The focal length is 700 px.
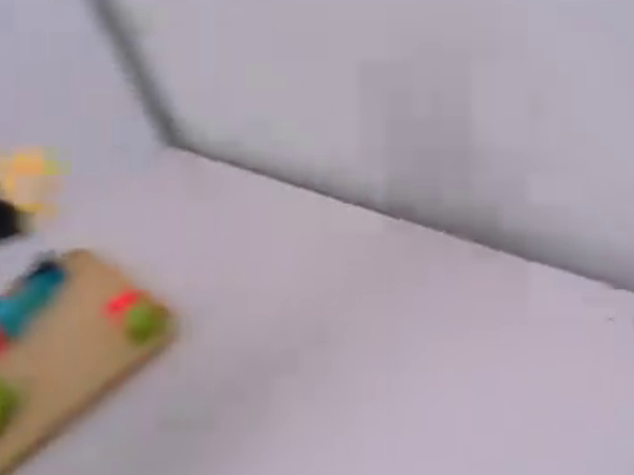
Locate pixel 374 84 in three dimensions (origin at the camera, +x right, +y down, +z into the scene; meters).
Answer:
(0.048, -0.129, 0.585)

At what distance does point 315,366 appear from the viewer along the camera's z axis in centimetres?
53.5

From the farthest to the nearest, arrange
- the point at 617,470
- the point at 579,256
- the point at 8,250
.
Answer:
the point at 8,250
the point at 579,256
the point at 617,470

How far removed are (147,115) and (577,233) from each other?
0.634 metres

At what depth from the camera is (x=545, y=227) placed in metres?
0.547

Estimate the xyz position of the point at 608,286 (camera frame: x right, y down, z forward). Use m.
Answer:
(0.205, 0.034, 0.500)

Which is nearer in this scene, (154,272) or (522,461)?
(522,461)

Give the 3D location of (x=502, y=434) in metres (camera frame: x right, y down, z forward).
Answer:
(0.112, 0.119, 0.435)

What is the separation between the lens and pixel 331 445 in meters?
0.474

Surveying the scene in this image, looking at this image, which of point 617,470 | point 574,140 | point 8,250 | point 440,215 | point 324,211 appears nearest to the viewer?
point 617,470

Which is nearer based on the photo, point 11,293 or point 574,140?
point 574,140

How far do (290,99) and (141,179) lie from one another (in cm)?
29.8

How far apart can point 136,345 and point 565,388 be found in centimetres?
36.1

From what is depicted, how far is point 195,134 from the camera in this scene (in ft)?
2.932

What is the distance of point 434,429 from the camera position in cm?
45.5

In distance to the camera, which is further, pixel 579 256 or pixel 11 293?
pixel 11 293

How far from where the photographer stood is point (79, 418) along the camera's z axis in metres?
0.578

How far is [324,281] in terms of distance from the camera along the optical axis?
0.610 m

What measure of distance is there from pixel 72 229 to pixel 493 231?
1.707 ft

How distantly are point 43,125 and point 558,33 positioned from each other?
2.254 ft

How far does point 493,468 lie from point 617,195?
200mm

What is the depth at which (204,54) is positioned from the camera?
753 mm

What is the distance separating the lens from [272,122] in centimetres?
73.9
